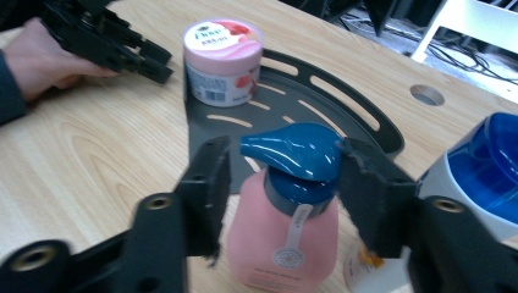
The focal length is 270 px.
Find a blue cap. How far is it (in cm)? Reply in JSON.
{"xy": [483, 165], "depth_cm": 10.1}
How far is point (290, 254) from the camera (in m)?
0.14
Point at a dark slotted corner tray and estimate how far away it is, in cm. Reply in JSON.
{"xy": [318, 104], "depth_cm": 35.8}
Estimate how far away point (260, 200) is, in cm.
13.1
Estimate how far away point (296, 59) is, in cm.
35.8
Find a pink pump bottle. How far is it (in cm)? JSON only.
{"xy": [281, 243], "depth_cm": 13.9}
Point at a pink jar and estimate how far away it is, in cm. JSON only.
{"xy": [222, 60], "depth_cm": 28.4}
